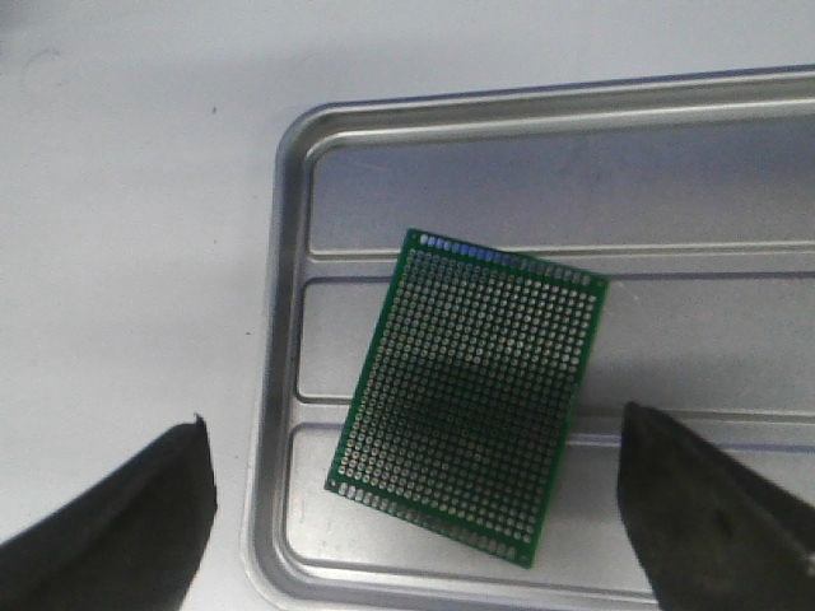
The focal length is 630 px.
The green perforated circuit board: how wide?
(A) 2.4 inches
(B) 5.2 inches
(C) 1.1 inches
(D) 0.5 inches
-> A
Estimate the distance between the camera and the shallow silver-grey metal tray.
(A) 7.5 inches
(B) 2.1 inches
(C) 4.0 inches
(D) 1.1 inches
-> A
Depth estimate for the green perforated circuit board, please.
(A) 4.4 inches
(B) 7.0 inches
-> B
